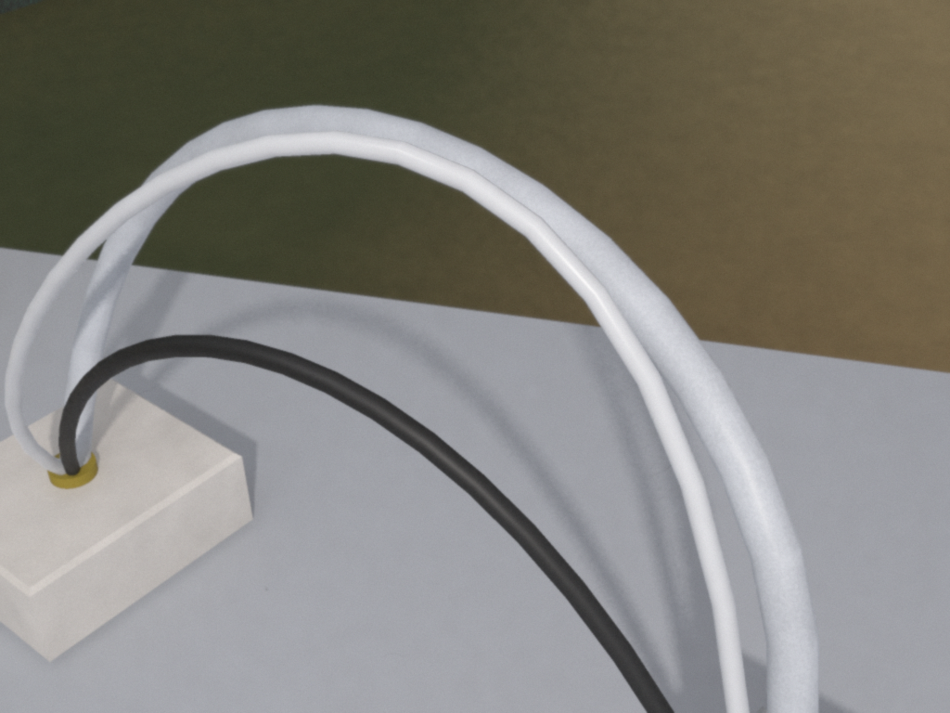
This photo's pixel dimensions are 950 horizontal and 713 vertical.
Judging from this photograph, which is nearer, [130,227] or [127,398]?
[130,227]

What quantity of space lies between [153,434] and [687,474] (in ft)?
0.997

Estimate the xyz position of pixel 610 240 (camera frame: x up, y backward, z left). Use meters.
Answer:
(0.028, -0.327, -0.033)

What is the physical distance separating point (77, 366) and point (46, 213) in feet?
6.729

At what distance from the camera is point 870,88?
9.090 feet

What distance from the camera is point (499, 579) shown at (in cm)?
53.2

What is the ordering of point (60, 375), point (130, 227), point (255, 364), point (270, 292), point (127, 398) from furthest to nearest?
point (270, 292) → point (60, 375) → point (127, 398) → point (130, 227) → point (255, 364)

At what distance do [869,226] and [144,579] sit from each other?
1.991 metres

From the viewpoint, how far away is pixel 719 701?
1.570ft

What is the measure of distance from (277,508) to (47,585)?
0.111 meters

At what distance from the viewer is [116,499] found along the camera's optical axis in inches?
20.54

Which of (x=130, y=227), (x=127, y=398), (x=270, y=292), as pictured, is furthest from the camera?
(x=270, y=292)

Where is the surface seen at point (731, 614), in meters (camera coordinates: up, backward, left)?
(-0.061, -0.321, -0.061)

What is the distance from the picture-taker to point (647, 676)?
329 millimetres

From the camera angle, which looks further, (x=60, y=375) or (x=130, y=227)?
(x=60, y=375)

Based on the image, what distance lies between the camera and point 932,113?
8.745 ft

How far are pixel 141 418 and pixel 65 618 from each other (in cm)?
9.6

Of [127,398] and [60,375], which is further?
[60,375]

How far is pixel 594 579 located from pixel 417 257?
1781 millimetres

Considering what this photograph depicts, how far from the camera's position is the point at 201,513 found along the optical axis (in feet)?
1.764

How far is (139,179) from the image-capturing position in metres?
2.558

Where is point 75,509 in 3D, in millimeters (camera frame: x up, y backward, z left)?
(-59, -518, 153)

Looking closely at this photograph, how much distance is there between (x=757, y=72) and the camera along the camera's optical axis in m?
2.855
